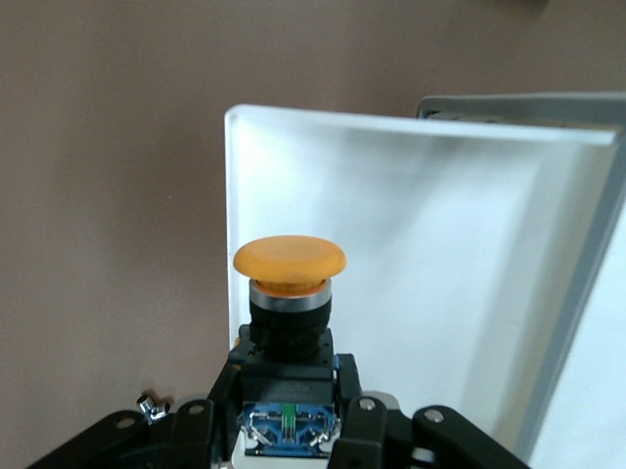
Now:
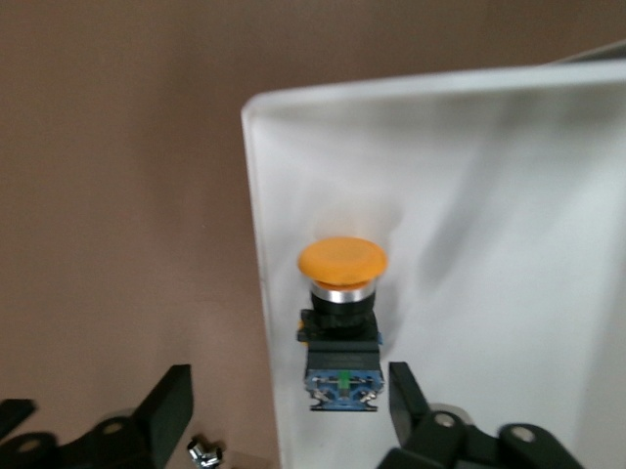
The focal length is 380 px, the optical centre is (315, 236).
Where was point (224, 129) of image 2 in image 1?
[199, 108]
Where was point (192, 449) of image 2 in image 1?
[141, 403]
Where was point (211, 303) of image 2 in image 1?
[174, 268]
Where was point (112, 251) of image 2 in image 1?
[80, 213]
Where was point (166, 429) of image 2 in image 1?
on the gripper
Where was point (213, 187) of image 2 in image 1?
[184, 161]
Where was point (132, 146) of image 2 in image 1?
[107, 114]
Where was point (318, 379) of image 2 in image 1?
moved
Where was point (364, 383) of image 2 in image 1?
moved
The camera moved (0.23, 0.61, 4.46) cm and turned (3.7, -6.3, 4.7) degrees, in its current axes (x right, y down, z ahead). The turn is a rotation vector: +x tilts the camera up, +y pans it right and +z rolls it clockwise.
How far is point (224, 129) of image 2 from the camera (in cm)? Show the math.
In image 1: (199, 108)
Lens distortion: small
Corrected for the turn = (199, 108) rotated by (-3.7, 6.3, -4.7) degrees = (236, 146)
Shift in y = 146 − 129 = 17 px
Pixels from centre = 146 − 236 = -90 px
Depth = (focal length × move down − pixels from centre × move ahead) ÷ shift = (380 × 0.61 − (-90) × 4.46) ÷ 17 = (231.8 − (-401.4)) ÷ 17 = 633.2 ÷ 17 = 37.2 cm
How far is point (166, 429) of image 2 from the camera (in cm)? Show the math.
In image 1: it moves with the camera, so can't triangulate
Depth ≈ 12.6 cm
